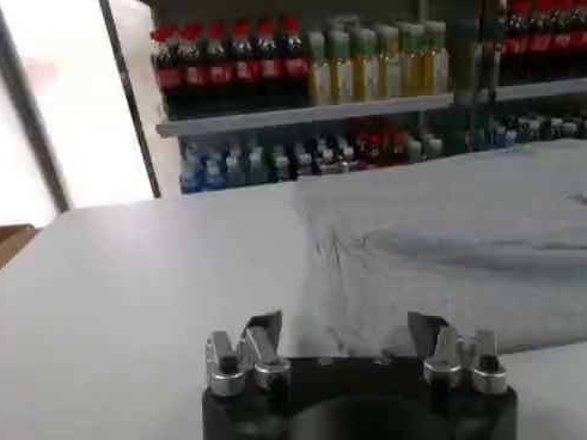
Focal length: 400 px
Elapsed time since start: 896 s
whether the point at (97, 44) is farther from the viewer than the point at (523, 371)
Yep
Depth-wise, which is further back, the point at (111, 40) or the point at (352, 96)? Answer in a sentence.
It would be the point at (352, 96).
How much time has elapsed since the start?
896 seconds have elapsed since the start.
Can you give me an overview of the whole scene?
My gripper is over a white table with a light grey piece of fabric spread across its right side. Behind the table are shelves holding rows of bottles, including dark ones with red caps and yellowish ones. A bright area is visible on the left.
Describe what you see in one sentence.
A light grey cloth lies on a white table in front of my gripper, with shelves of bottled drinks in the background.
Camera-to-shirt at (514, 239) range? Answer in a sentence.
The camera is 305 mm from the shirt at (514, 239).
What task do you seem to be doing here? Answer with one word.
Folding
